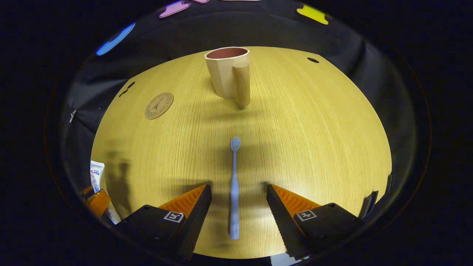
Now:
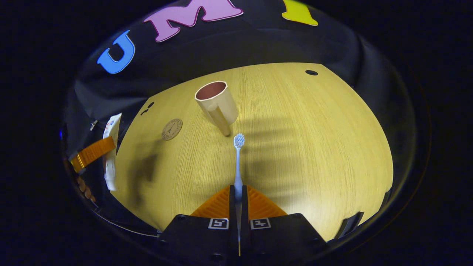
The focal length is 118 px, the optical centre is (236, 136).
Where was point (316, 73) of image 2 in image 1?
[317, 61]
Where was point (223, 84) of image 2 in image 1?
[242, 49]
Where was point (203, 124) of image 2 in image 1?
[204, 96]
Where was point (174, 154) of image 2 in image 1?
[164, 136]
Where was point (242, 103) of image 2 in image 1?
[251, 76]
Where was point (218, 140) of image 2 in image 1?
[229, 114]
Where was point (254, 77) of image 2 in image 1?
[257, 56]
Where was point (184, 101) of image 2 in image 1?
[174, 75]
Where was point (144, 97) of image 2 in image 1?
[125, 79]
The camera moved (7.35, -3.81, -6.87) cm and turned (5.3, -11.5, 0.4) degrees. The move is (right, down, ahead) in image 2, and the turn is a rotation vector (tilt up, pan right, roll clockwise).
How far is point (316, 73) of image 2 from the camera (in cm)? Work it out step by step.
Match in image 1: (317, 61)
Lens distortion: too large to triangulate
Depth by eye ≈ 34.9 cm
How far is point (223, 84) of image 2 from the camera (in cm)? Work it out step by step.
Match in image 1: (242, 49)
Lens distortion: too large to triangulate
Depth by eye ≈ 25.5 cm
